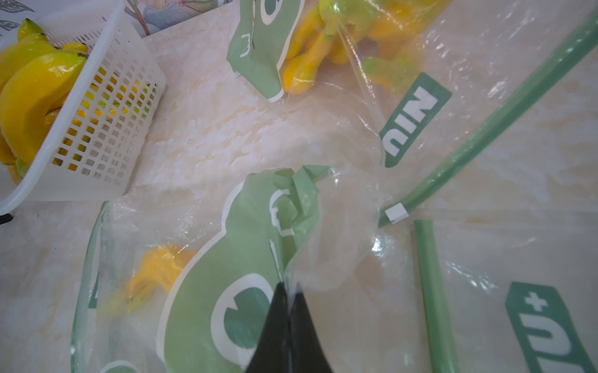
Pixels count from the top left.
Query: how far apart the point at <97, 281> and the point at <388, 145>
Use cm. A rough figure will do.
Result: about 34cm
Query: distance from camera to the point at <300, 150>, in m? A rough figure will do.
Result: about 0.23m
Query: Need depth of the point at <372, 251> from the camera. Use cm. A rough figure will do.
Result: about 17cm
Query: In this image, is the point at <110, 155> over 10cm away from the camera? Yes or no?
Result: yes
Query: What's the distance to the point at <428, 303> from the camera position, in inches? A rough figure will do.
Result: about 6in
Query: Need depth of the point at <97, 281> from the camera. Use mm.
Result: about 245mm
